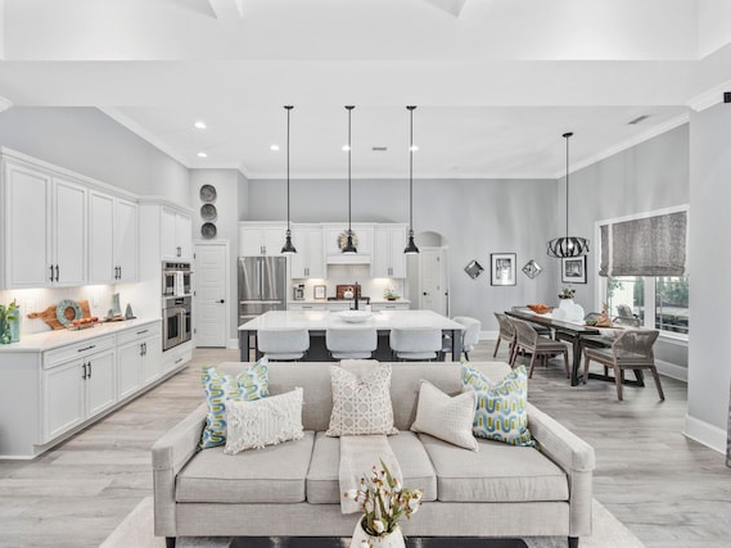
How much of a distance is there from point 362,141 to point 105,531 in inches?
212

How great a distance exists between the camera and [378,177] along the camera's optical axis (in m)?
8.19

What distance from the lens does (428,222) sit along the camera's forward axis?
8254 millimetres

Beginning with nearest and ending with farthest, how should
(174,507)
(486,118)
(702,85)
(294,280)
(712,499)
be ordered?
(174,507)
(712,499)
(702,85)
(486,118)
(294,280)

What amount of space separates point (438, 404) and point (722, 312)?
259cm

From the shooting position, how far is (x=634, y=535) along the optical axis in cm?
233

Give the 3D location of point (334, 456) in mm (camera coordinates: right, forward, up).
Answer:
(-171, 2261, -992)

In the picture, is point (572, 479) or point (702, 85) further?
point (702, 85)

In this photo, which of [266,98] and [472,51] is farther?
[266,98]

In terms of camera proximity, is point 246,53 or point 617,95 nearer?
point 246,53

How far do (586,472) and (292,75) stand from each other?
3.08 m

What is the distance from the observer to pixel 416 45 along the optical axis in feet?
9.31

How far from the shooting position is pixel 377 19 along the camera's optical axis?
2.80 m

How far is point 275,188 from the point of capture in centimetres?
813

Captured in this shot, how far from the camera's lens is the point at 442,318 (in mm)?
4908

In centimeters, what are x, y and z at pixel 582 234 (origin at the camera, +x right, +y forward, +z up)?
(380, 747, 70)

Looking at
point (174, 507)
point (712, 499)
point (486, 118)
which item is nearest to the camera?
point (174, 507)

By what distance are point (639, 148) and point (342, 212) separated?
4846mm

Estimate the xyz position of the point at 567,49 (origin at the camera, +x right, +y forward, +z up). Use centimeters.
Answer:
(135, 285, 151)

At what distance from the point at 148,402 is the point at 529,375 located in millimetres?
4746

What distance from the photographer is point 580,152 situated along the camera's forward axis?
22.2 feet

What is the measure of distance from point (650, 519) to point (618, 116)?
4.58 m

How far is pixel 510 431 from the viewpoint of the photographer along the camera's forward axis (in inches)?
95.9
